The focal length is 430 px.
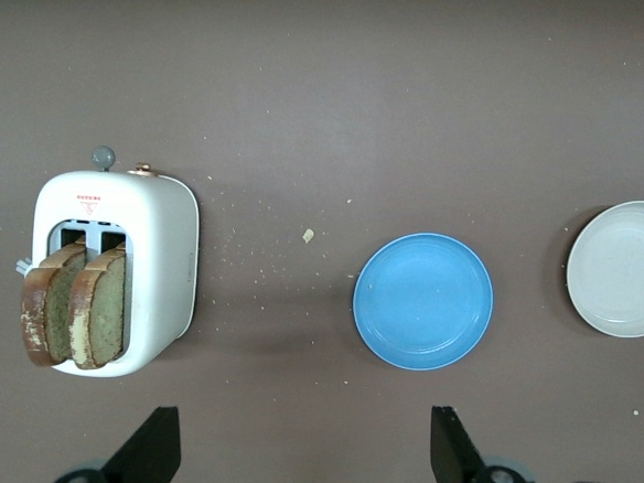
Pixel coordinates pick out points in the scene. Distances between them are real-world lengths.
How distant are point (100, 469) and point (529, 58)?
0.663 metres

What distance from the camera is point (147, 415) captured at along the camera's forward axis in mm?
634

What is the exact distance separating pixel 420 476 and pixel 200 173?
563mm

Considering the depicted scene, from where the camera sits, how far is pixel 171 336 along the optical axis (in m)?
0.540

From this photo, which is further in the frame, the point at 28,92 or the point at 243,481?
the point at 243,481

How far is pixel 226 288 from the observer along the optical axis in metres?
0.615

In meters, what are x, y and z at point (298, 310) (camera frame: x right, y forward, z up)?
(-0.034, 0.619, -0.100)

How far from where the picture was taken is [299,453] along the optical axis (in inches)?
25.24

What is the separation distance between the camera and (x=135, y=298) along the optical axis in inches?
17.80

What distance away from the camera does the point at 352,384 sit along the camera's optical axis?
630 mm

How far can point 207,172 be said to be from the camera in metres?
0.599

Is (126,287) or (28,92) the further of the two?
(28,92)

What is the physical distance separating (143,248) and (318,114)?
0.962 ft

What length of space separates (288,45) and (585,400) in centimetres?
68.0

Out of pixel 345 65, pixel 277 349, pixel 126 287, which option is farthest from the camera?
pixel 277 349

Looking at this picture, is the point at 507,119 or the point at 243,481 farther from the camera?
the point at 243,481

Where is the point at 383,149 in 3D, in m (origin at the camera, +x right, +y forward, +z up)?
(0.085, 0.596, 0.128)

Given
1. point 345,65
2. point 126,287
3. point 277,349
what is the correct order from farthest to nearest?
1. point 277,349
2. point 345,65
3. point 126,287

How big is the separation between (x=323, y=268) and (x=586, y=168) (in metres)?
0.401

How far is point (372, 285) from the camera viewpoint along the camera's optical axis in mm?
608

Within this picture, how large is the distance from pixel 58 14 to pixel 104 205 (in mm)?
320

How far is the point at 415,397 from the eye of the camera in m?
0.633

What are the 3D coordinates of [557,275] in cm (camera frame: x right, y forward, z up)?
(34.5, 61.3, -4.9)
